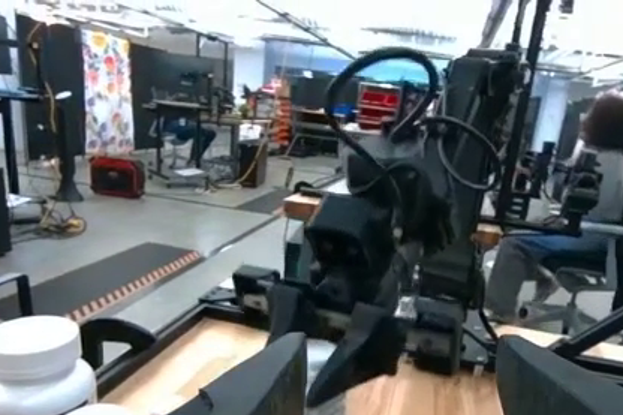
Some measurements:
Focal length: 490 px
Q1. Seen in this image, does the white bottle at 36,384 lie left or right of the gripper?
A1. Left.

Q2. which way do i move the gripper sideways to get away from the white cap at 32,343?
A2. Right.

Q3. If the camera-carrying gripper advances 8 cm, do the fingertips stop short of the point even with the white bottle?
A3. Yep.

